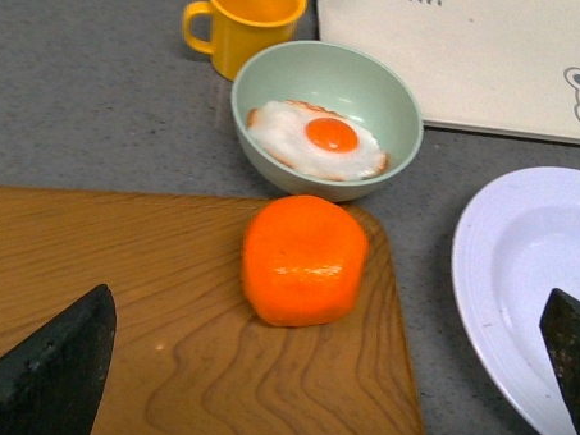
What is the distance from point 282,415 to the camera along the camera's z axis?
279 mm

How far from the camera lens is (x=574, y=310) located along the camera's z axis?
0.093 m

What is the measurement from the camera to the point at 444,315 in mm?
347

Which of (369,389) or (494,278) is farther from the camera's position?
(494,278)

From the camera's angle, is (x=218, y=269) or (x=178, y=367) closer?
(x=178, y=367)

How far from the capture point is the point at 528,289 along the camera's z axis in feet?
1.174

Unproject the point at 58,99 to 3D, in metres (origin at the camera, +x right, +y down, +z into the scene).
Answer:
(-0.178, -0.091, 0.385)

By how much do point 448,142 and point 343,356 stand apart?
22.8 cm

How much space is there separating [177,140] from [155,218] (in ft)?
0.262

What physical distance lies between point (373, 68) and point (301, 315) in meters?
0.209

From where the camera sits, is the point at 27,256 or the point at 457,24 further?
the point at 457,24

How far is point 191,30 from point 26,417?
0.411 meters

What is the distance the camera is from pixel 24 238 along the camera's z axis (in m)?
0.304

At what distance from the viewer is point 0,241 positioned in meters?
0.300

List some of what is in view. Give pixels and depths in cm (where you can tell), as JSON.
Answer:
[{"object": "plate", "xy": [566, 282]}, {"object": "orange", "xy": [302, 260], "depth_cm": 26.7}]

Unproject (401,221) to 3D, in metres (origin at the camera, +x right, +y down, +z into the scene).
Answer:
(0.083, 0.003, 0.384)

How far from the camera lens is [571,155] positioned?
462mm

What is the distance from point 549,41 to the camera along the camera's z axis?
0.549 m
